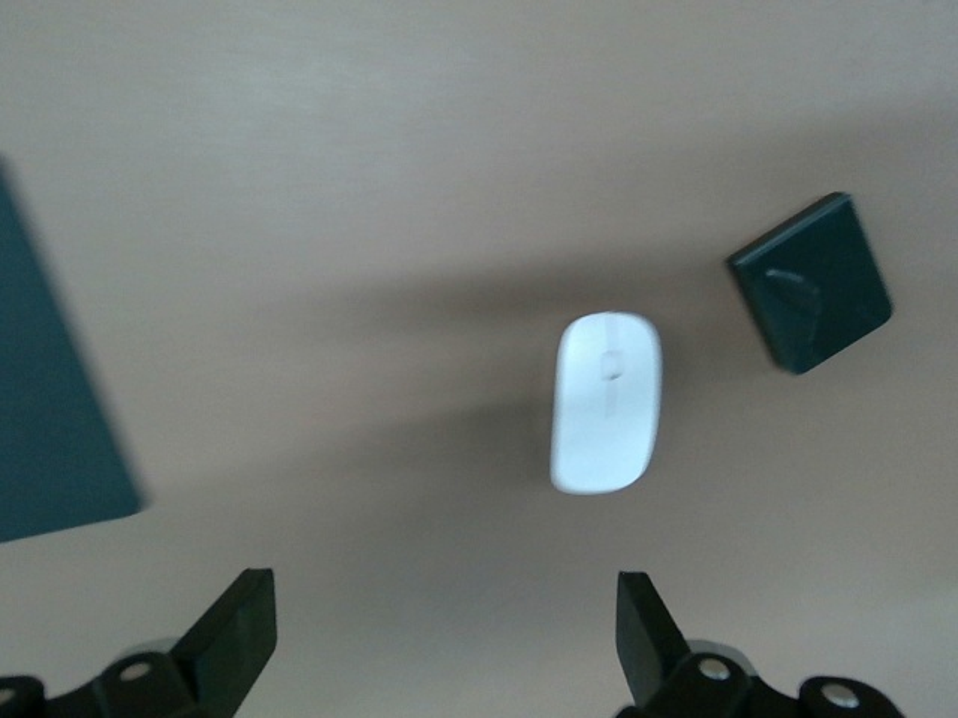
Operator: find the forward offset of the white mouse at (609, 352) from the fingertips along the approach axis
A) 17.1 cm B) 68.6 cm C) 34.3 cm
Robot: A) 17.1 cm
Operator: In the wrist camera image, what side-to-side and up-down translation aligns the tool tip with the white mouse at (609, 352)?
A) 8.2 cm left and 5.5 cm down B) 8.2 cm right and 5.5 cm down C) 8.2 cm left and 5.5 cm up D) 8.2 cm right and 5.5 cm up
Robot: D) 8.2 cm right and 5.5 cm up
